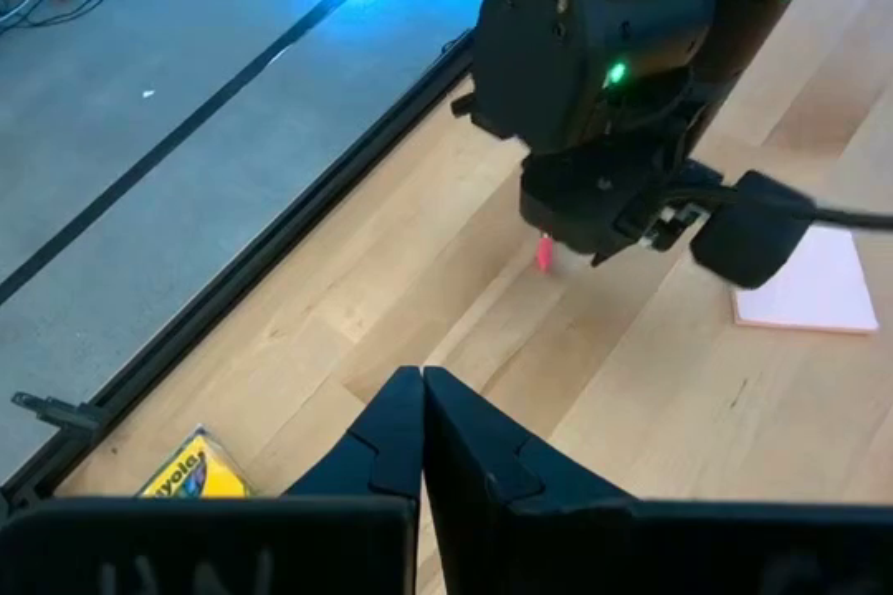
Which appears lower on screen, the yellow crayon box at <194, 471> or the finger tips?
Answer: The yellow crayon box at <194, 471>
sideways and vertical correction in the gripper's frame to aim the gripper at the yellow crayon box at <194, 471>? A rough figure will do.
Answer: Left: 12 centimeters; down: 16 centimeters
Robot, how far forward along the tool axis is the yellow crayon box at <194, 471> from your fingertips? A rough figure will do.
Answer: 18 centimeters
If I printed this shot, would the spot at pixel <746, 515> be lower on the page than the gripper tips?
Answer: Yes
